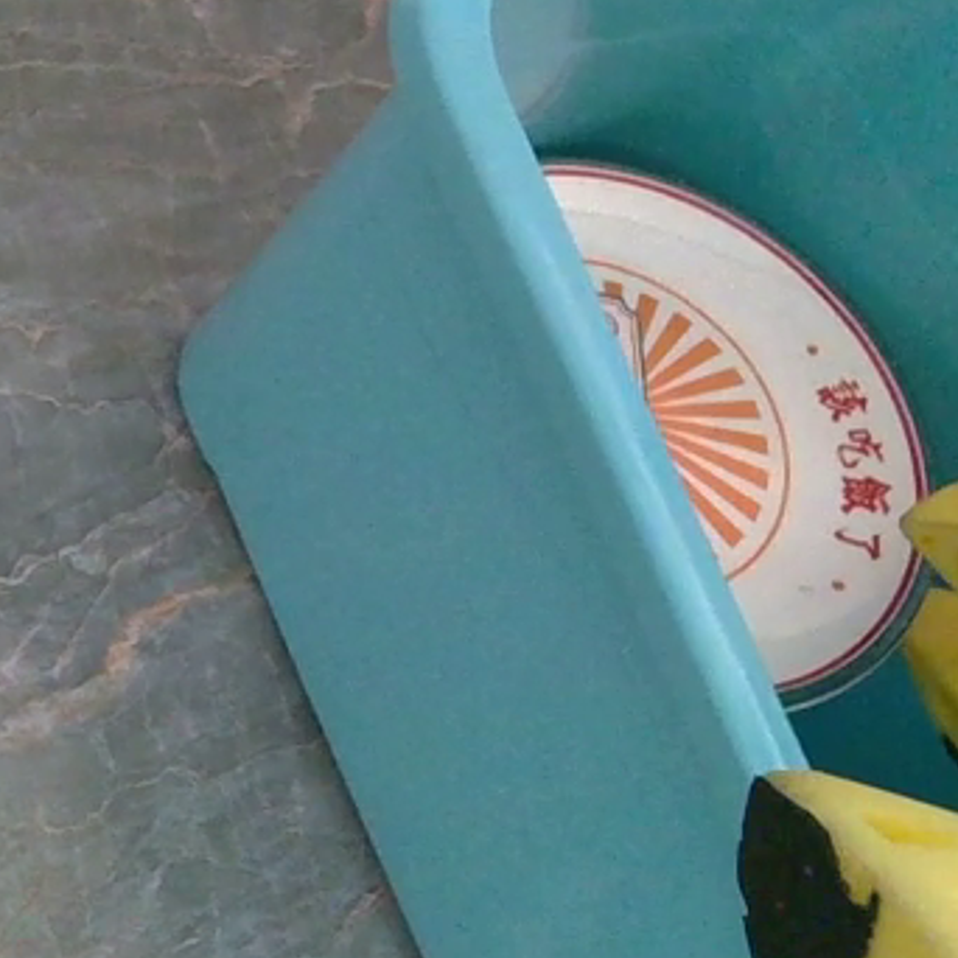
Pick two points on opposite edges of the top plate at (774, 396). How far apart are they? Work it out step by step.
Real size ≈ 15.0 cm
Edges: (674, 185), (888, 647)
Apparent size = √((888 - 674)² + (647 - 185)²) = 509 px
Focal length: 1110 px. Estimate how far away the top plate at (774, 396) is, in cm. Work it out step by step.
Depth = focal length × real size / apparent size = 1110 × 15.0 / 509 = 32.7 cm
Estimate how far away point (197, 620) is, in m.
0.33
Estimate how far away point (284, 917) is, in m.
0.32
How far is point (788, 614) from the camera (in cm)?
31.0
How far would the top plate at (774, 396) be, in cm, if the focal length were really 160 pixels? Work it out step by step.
Depth = focal length × real size / apparent size = 160 × 15.0 / 509 = 4.7 cm
